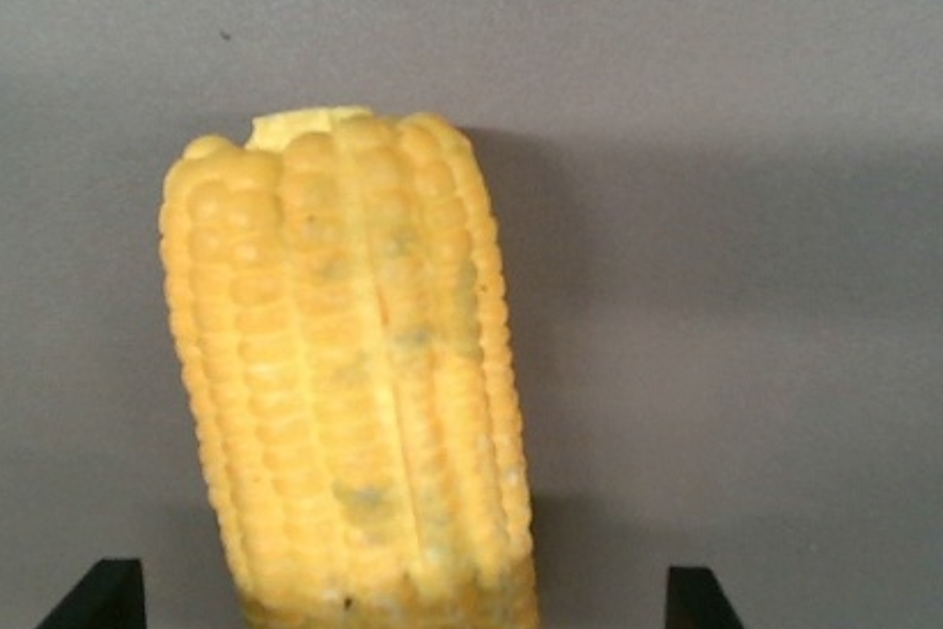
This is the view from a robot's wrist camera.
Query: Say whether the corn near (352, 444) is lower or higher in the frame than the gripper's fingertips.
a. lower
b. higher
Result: b.
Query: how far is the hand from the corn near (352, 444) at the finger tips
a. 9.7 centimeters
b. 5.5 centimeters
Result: b.
